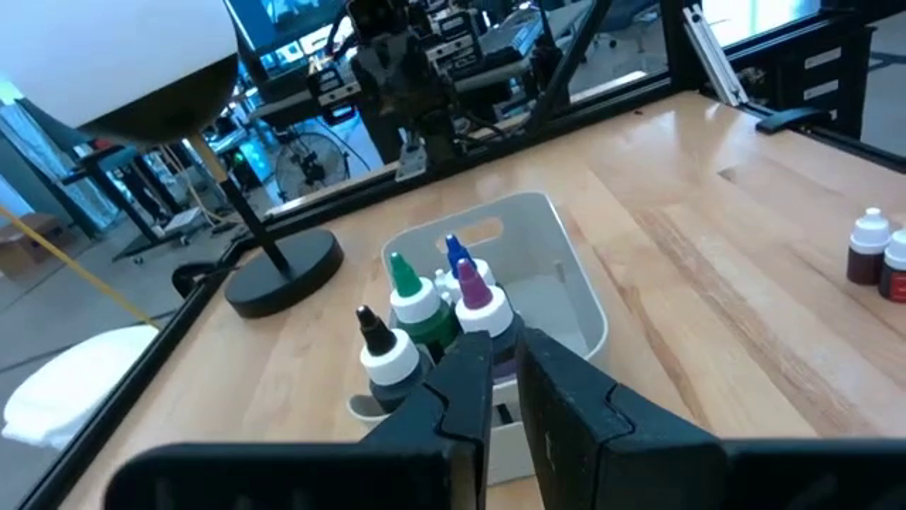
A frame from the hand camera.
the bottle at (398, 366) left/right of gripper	left
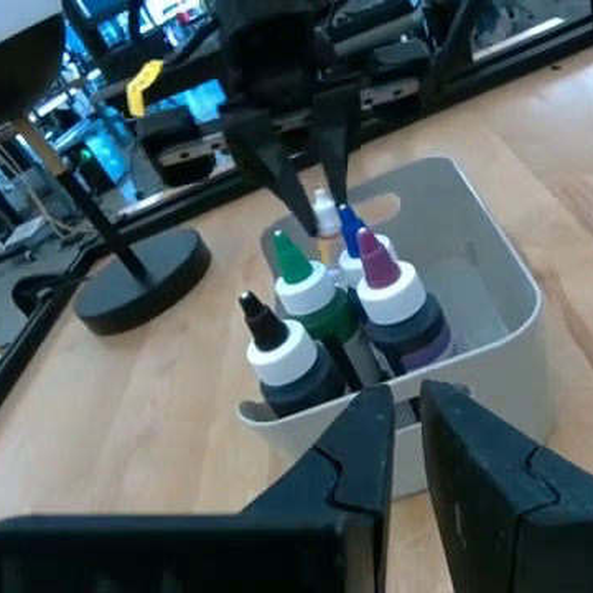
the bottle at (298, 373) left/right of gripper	left
